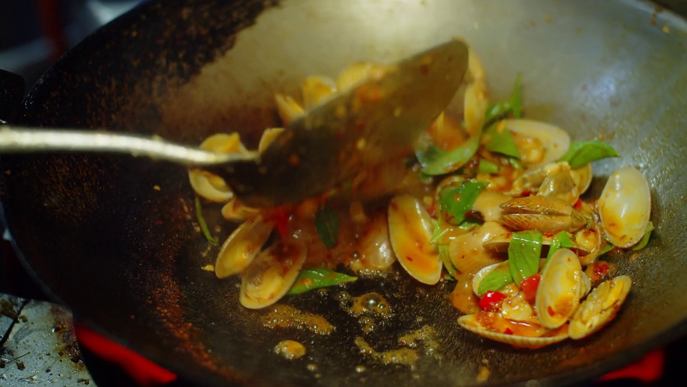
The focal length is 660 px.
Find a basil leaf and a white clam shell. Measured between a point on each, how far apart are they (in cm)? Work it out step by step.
Basil leaf: at (318, 279), depth: about 34.0 cm
White clam shell: at (512, 339), depth: about 28.2 cm
Offset across the image: about 8.7 cm
Depth offset = 34.0 - 28.2 = 5.8 cm
Total distance = sqrt(offset across the image^2 + depth offset^2) = sqrt(8.7^2 + 5.8^2) = 10.5 cm
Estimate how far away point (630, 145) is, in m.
0.361
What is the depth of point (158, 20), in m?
0.381
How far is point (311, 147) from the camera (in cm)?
29.9
